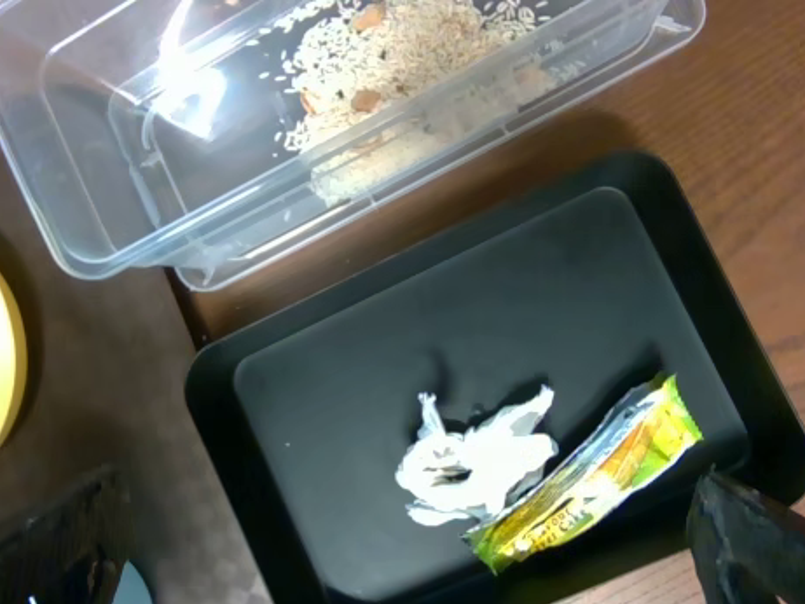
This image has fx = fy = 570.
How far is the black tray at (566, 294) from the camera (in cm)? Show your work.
Real size ≈ 27.8 cm
Edges: (246, 534), (741, 311)
Size in the image = sqrt((741 - 246)^2 + (534 - 311)^2) = 543 px
Depth = focal length * real size / size in the image = 570 * 27.8 / 543 = 29.2 cm
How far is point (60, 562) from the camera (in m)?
0.077
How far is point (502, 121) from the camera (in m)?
0.311
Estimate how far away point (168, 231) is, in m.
0.235
